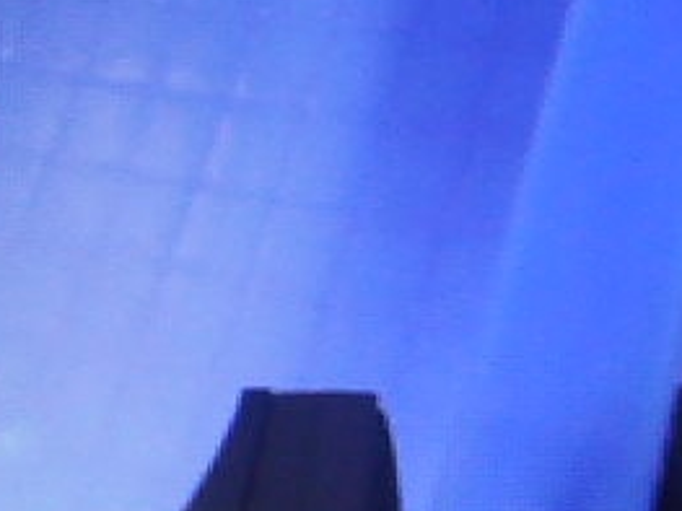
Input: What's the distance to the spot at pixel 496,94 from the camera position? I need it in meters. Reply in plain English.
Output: 0.298 metres from the camera.
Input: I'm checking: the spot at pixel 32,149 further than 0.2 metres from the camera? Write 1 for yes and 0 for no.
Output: 1
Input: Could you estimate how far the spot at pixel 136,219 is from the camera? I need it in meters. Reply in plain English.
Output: Around 0.306 metres.
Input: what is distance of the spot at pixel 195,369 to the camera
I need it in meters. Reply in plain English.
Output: About 0.289 metres.
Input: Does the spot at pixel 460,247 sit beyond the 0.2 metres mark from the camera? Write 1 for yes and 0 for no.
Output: 1
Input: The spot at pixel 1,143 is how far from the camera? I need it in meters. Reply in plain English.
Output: Roughly 0.325 metres.
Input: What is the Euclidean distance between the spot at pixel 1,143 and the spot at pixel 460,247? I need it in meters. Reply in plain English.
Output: It's about 0.118 metres.
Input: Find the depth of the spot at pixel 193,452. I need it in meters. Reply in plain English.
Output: Approximately 0.290 metres.
